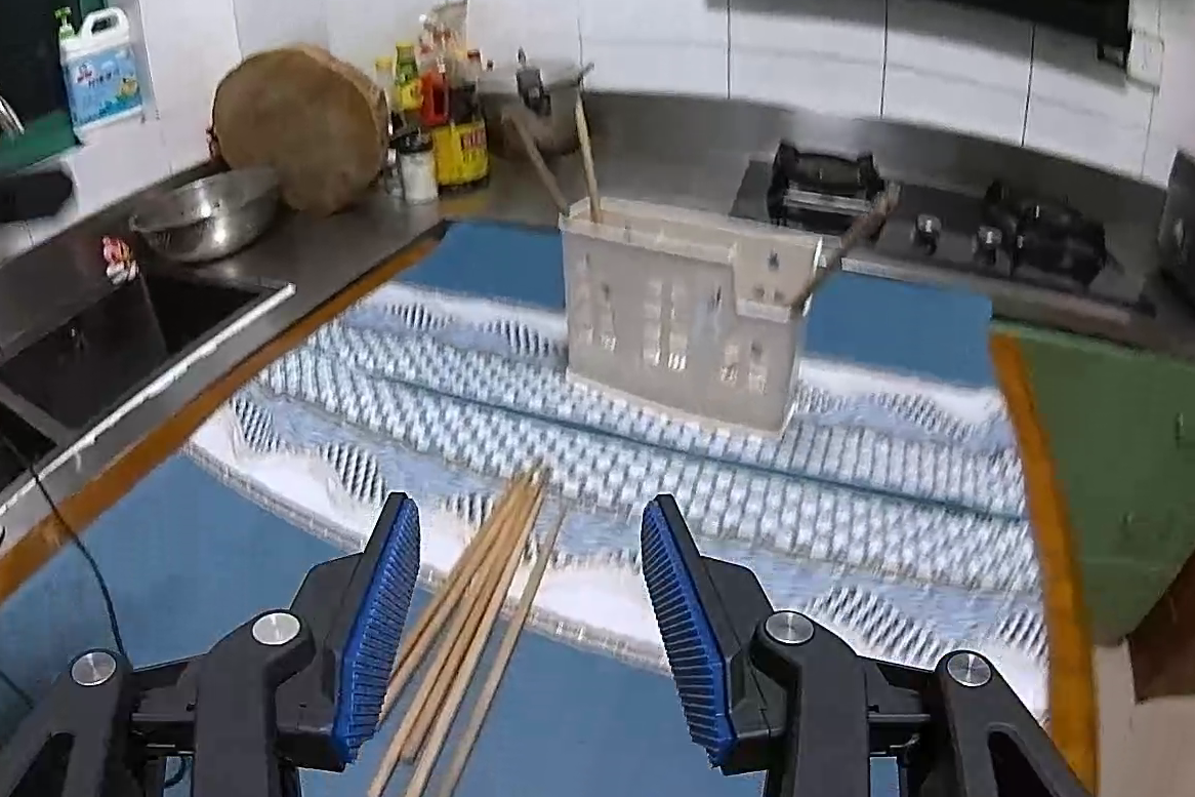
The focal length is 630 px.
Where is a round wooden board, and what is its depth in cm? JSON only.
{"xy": [296, 110], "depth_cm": 97.3}
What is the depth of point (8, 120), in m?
0.561
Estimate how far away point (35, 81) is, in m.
0.859
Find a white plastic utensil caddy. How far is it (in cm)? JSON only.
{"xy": [683, 314], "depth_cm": 44.4}
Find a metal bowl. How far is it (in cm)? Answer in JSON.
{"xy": [210, 216], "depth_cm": 87.4}
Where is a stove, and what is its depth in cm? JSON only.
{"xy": [1007, 235], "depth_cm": 81.9}
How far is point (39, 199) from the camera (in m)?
0.133
